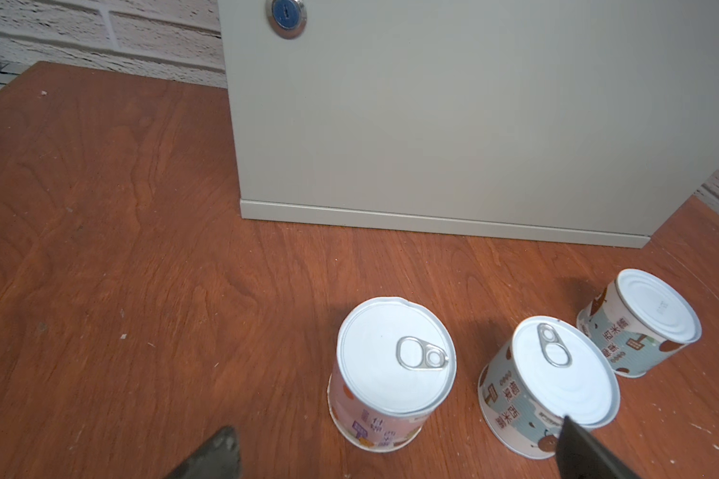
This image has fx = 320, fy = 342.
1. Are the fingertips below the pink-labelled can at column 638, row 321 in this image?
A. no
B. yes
B
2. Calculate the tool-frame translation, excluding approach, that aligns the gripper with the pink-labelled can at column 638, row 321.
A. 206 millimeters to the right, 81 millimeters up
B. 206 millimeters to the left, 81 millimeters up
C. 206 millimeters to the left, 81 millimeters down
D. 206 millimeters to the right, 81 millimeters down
D
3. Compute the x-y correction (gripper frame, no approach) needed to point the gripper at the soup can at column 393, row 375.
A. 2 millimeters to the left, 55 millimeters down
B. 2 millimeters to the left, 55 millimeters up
A
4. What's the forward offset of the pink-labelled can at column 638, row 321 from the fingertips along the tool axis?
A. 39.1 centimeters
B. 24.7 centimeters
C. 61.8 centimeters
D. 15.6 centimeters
D
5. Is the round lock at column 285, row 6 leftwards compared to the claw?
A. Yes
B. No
A
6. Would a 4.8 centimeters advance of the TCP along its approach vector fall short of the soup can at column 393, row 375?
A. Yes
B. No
A
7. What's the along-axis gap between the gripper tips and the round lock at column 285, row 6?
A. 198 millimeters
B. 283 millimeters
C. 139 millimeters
A
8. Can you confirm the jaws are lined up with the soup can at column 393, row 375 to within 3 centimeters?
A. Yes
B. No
B
